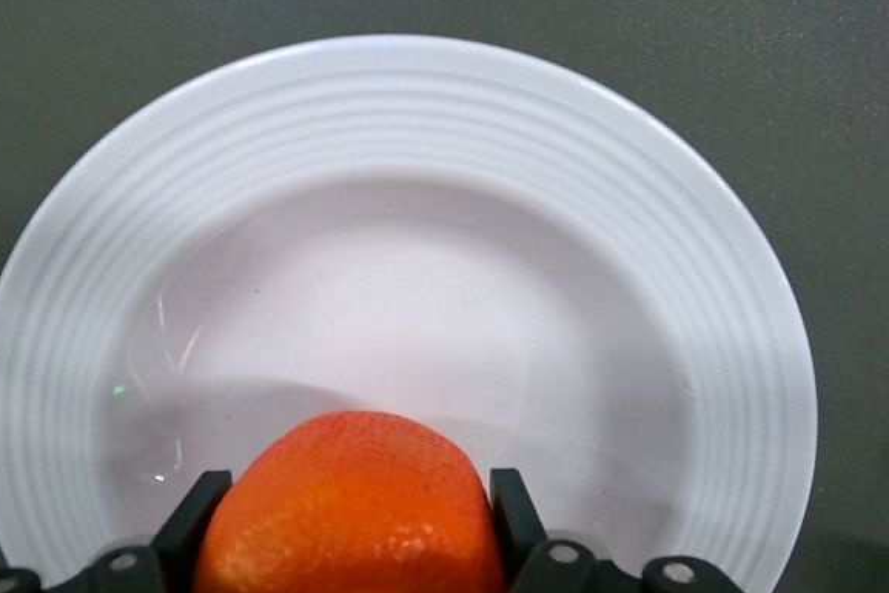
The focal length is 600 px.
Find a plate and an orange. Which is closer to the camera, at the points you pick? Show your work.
Plate: pixel (442, 233), depth ~ 16.3 cm
Orange: pixel (353, 535), depth ~ 11.0 cm
Compare the depths: 11.0 < 16.3
Closer to the camera: orange
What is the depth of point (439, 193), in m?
0.15
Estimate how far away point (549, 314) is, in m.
0.17
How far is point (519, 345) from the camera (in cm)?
17.4
